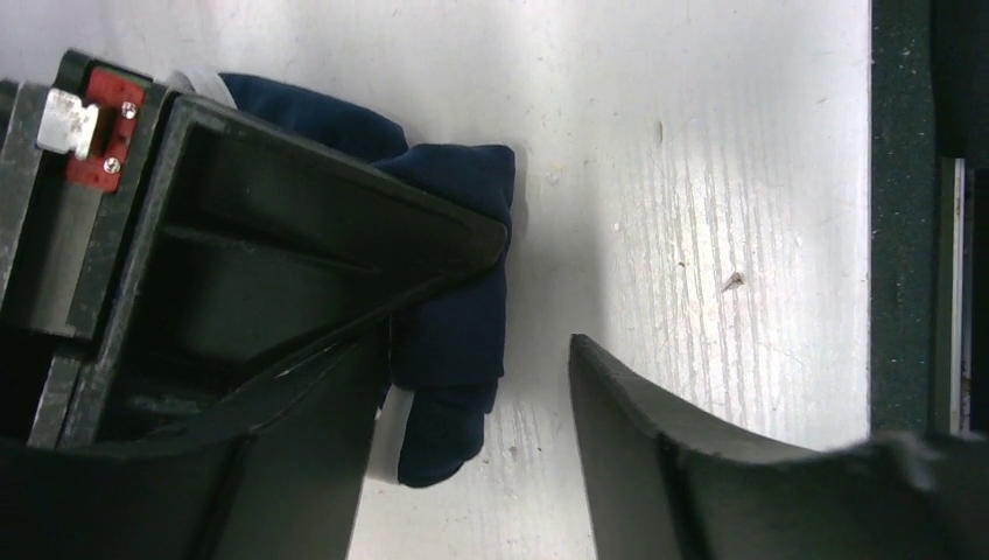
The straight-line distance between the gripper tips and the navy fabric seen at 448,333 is 1.7 centimeters.
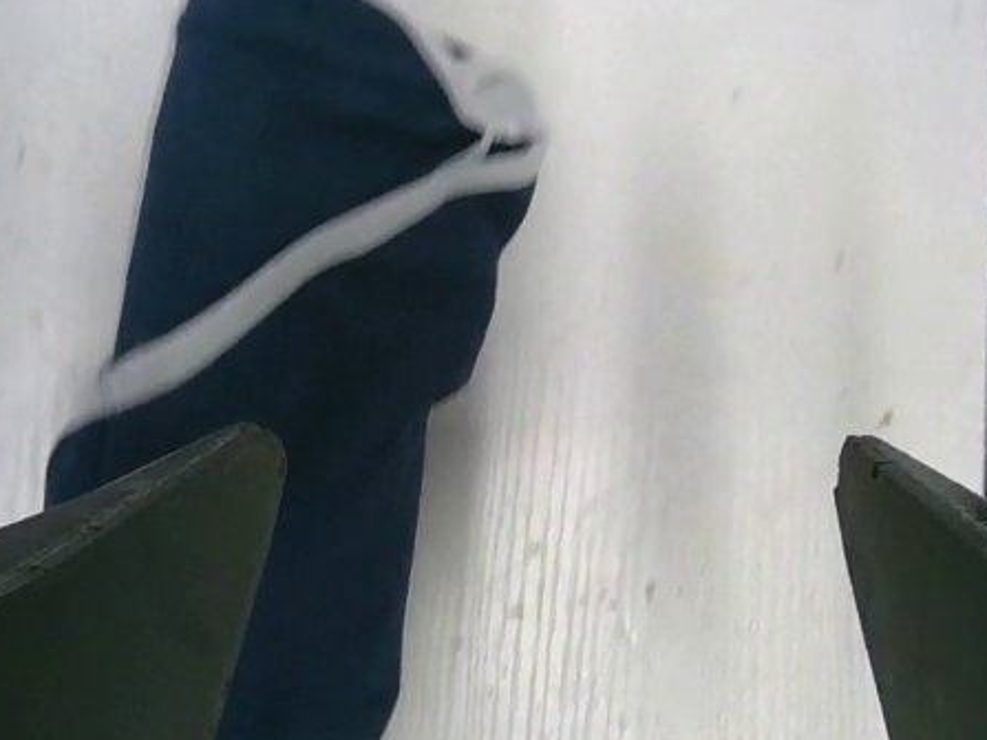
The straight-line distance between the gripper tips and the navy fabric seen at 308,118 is 12.8 centimeters.
